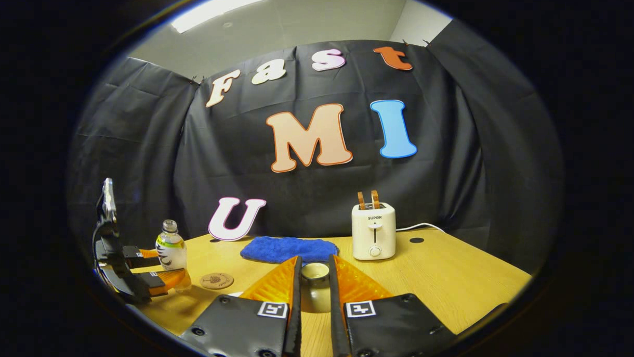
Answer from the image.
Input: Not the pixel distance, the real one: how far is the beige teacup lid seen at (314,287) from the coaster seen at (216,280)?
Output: 15.2 in
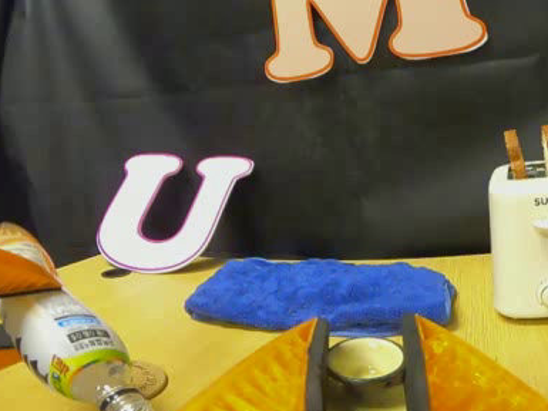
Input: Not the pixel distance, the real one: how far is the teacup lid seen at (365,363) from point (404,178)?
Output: 24.5 in
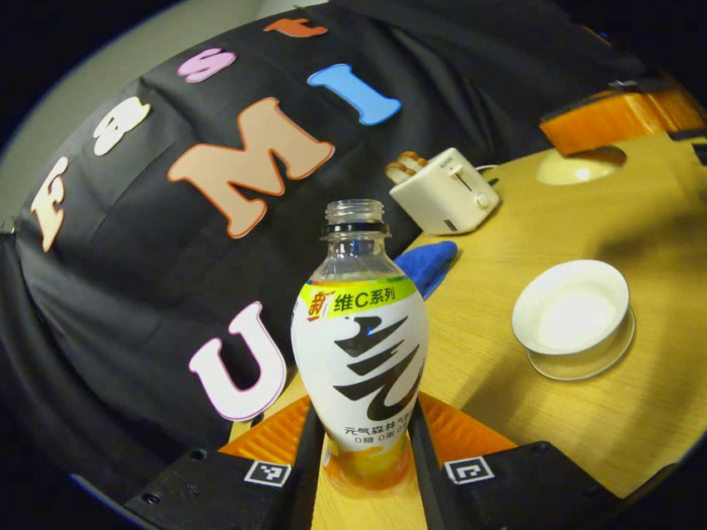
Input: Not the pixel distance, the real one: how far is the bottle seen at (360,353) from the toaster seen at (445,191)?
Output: 17.0 in
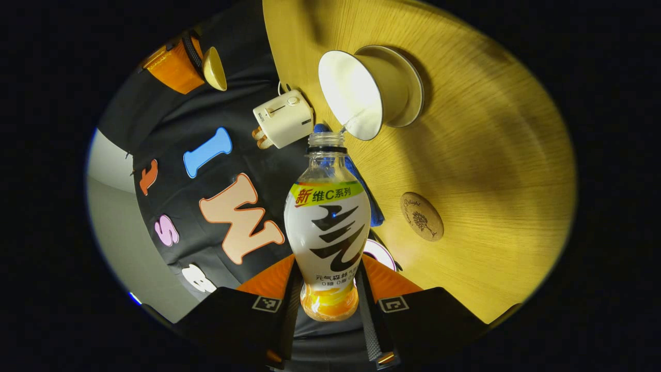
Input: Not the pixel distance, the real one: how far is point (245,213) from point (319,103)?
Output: 24.5 in
